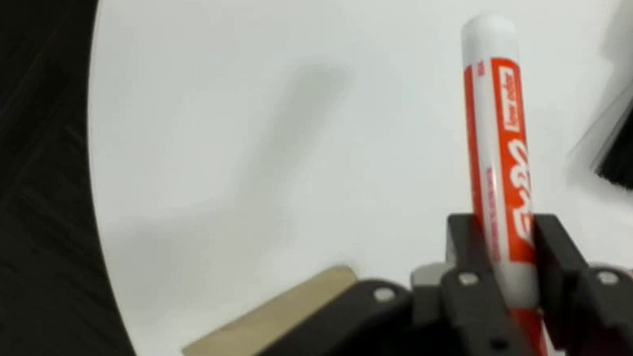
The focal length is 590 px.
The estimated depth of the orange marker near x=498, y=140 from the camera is 15.8 cm.
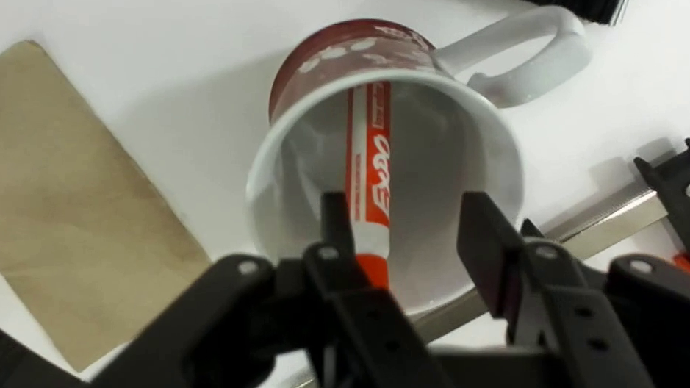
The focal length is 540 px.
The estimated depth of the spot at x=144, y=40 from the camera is 23.2 cm.
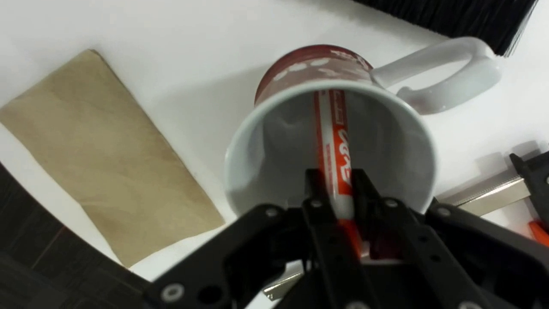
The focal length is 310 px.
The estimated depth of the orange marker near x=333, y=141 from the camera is 15.6 cm.
